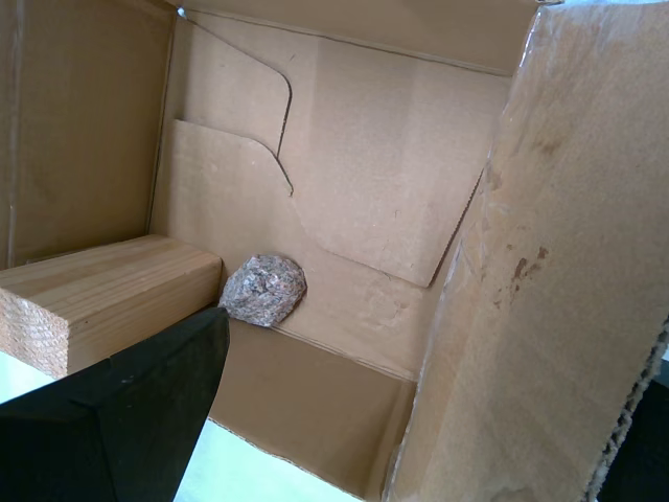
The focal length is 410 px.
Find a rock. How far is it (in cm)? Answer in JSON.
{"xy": [263, 292], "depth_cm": 26.4}
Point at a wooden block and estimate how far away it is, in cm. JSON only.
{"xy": [73, 309], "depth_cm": 19.5}
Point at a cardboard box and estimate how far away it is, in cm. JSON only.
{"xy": [317, 133], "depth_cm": 25.7}
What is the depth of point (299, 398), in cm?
23.1
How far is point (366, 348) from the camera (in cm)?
27.7
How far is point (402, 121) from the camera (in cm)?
23.8
